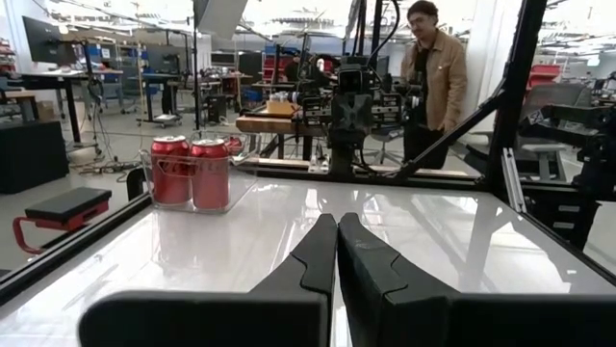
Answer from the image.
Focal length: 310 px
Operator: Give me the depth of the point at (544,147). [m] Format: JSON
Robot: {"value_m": 2.416}
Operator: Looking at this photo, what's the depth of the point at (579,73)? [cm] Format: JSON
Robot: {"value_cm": 386.4}
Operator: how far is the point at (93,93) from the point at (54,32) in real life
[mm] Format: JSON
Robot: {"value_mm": 805}
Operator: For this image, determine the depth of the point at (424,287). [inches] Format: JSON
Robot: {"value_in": 2.4}
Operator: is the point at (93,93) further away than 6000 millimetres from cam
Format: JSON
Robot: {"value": false}
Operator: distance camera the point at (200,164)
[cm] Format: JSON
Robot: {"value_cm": 54.1}
